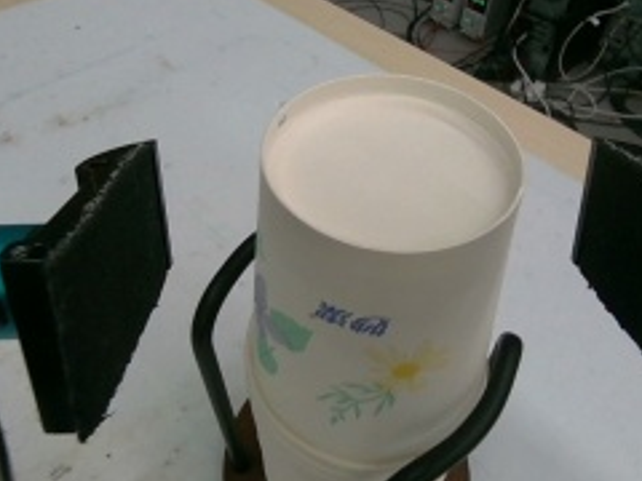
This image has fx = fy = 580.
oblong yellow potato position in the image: No oblong yellow potato in this image.
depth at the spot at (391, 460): 16 cm.
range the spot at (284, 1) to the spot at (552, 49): 117 cm.
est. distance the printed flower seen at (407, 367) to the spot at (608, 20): 173 cm.
